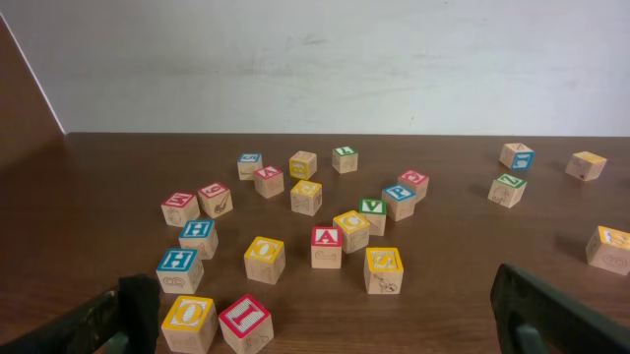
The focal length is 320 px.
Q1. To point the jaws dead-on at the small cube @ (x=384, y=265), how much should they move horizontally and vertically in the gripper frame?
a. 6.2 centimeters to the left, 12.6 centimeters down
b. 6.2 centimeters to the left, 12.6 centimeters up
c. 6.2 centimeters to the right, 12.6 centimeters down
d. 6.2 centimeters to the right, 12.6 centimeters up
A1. c

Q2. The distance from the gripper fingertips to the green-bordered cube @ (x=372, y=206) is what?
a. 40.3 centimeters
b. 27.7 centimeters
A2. b

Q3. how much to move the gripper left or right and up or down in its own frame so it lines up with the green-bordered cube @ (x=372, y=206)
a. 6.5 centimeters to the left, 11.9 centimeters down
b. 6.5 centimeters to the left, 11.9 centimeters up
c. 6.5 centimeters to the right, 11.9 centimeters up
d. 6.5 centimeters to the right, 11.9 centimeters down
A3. d

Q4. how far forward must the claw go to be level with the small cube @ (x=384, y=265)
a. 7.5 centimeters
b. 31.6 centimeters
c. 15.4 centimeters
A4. c

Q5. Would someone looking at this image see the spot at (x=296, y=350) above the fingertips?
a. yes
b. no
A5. b

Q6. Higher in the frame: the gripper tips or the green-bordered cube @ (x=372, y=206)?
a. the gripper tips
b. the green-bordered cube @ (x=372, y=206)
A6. b

